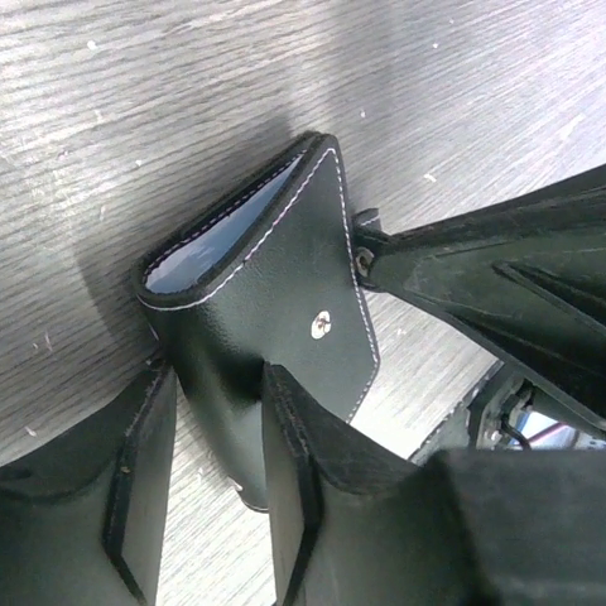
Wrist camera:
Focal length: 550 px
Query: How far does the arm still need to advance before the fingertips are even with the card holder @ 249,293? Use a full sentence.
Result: To be level with the card holder @ 249,293, the gripper must still advance 7 mm.
